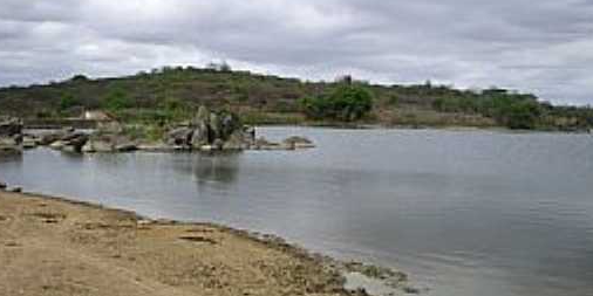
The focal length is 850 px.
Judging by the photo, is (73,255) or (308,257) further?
(308,257)

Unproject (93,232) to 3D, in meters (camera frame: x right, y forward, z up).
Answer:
(-6.80, 28.47, -2.82)

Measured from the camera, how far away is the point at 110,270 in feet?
67.2

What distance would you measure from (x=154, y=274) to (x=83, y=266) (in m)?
1.85

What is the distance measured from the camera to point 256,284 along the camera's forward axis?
21.6m

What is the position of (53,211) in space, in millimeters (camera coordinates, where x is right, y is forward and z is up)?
(-10007, 35027, -2604)

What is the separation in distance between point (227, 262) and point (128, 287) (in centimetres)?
628

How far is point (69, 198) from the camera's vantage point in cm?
4885

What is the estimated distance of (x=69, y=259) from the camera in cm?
2146

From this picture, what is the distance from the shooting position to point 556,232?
3857cm

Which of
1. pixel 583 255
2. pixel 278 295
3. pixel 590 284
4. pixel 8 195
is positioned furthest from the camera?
pixel 8 195

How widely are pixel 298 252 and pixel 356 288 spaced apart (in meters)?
5.72

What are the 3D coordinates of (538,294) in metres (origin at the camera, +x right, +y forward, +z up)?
(7.04, 24.70, -4.26)

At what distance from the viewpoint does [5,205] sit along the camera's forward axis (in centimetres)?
3488

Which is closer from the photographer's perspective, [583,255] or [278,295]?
[278,295]

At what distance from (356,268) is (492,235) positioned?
11784mm

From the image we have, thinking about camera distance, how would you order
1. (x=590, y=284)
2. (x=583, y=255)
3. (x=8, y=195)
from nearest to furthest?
(x=590, y=284) → (x=583, y=255) → (x=8, y=195)

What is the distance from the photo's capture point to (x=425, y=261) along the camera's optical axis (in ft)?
96.7

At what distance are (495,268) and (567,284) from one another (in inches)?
119

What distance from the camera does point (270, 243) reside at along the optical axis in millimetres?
30026

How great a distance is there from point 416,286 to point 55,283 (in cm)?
1109

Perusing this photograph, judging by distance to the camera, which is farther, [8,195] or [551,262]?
[8,195]

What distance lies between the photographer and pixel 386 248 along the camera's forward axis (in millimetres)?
32167
